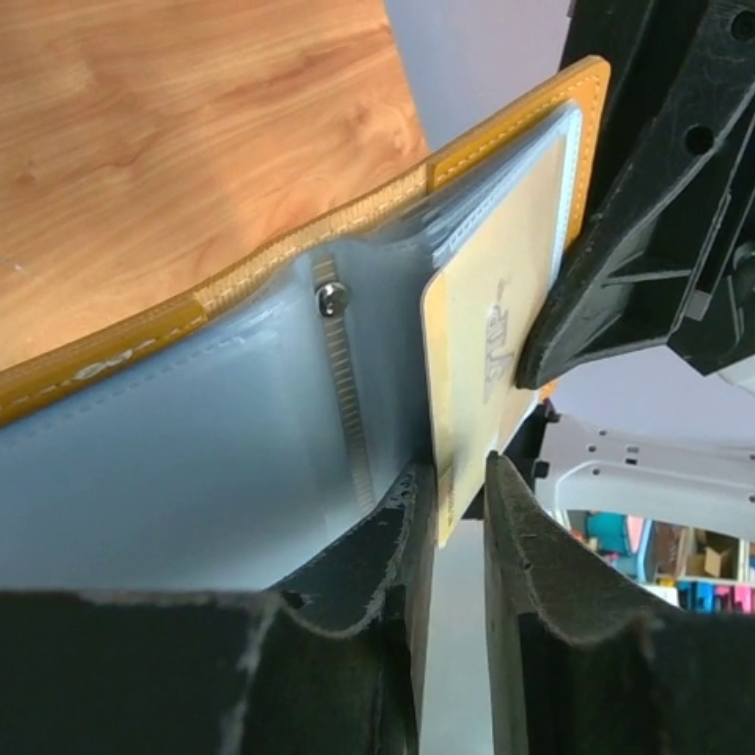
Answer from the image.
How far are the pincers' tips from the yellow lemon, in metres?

not visible

how far in front of the tool tip is the tan-gold credit card, along the approach
(Unit: metres)

0.016m

